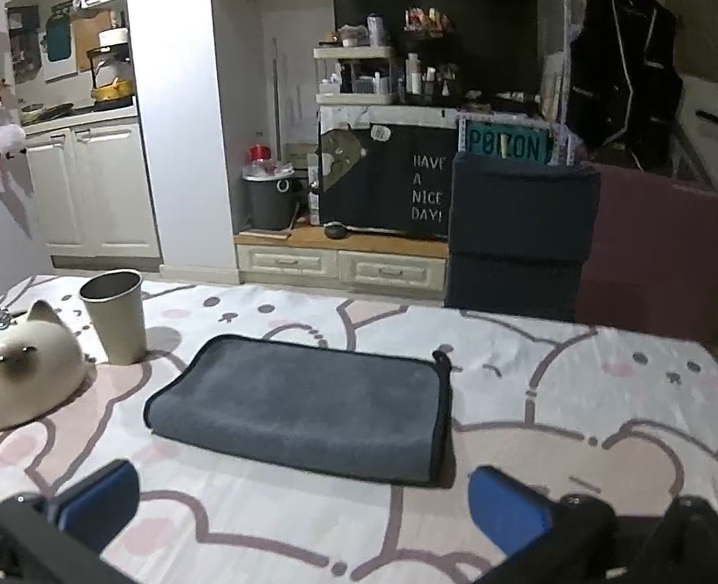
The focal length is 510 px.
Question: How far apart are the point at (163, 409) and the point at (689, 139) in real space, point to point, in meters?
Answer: 2.150 meters.

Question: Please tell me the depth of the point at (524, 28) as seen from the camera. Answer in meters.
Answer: 2.093 meters.

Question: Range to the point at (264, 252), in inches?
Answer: 95.1 inches.

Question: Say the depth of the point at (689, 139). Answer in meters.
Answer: 1.728 meters.

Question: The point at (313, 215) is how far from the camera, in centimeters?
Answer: 245.8 centimeters.

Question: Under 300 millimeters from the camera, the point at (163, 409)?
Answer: No.

